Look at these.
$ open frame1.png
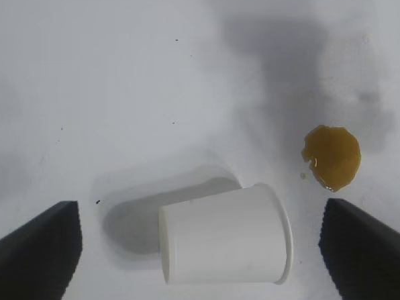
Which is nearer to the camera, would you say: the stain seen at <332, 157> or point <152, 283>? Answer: Point <152, 283>
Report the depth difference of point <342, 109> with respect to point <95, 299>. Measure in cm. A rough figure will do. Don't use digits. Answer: Eight centimetres
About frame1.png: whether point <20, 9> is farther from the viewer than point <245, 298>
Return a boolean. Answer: False
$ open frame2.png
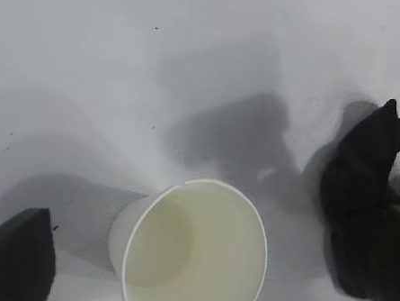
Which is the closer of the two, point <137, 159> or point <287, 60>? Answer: Point <137, 159>
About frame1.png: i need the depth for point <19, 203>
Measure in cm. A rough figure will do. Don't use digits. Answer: Twenty-two centimetres
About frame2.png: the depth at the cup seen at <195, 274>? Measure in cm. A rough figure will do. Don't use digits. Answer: Twenty-six centimetres
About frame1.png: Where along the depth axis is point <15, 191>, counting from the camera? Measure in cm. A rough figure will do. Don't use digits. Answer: Twenty-two centimetres
